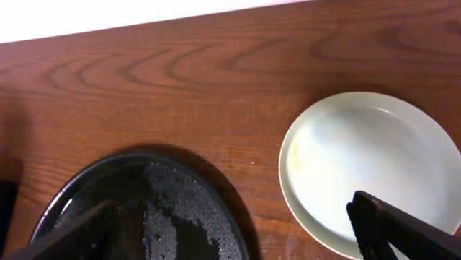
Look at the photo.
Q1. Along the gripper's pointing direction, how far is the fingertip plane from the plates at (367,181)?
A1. 15.1 cm.

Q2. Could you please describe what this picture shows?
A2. A wooden tabletop is seen from above with a round white plate on the right and a dark, round plate-like dish at the lower left, while dark gripper fingers reach in from the bottom corners.

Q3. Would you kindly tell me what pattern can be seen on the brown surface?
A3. It has a wood grain pattern with darker, wavy streaks.

